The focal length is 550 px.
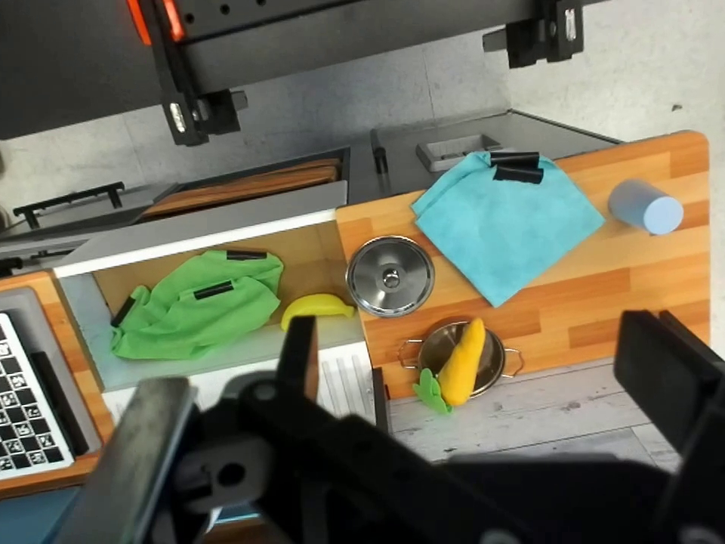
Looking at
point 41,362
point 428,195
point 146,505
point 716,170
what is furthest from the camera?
point 716,170

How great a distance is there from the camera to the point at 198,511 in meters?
0.11

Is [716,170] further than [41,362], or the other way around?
[716,170]

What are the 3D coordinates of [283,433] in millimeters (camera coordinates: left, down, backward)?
(14, 29, -99)

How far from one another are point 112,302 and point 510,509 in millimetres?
779

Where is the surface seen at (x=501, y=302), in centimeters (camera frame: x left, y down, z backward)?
(-15.8, 3.5, -62.4)

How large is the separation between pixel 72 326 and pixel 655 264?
0.70 metres

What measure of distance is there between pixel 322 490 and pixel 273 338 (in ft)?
2.09

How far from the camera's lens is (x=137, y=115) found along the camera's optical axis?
1.12 m

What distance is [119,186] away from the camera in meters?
1.06

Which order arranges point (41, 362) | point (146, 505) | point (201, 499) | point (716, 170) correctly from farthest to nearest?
1. point (716, 170)
2. point (41, 362)
3. point (201, 499)
4. point (146, 505)

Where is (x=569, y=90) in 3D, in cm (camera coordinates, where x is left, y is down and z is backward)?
(-41.4, -36.3, -109.7)

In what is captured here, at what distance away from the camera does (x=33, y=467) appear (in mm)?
694

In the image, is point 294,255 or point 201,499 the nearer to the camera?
point 201,499

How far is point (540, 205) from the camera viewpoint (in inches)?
23.15

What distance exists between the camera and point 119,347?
2.470ft

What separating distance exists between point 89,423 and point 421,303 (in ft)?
1.49

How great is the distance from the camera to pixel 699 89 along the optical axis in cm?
109.4

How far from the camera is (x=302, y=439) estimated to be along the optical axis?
93 millimetres

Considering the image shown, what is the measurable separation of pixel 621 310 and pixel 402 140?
0.54 metres

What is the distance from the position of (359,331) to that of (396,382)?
8.3 cm

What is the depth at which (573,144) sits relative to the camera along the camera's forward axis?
0.68 meters

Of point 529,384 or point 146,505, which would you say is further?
point 529,384
